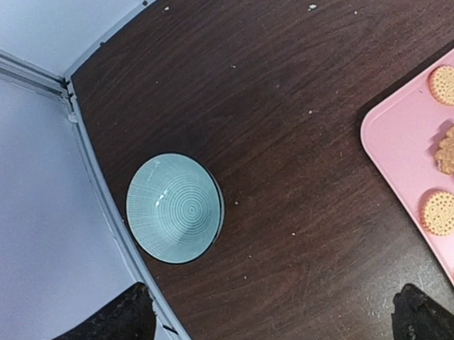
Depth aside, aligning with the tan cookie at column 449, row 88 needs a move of 19.7 cm to the right and 3.8 cm up.
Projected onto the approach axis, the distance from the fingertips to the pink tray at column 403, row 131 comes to 21.8 cm.
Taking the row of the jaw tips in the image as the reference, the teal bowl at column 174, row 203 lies above it.
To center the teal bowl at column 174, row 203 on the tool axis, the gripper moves 10.9 cm to the left and 9.1 cm down.
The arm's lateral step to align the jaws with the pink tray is 14.1 cm to the right.
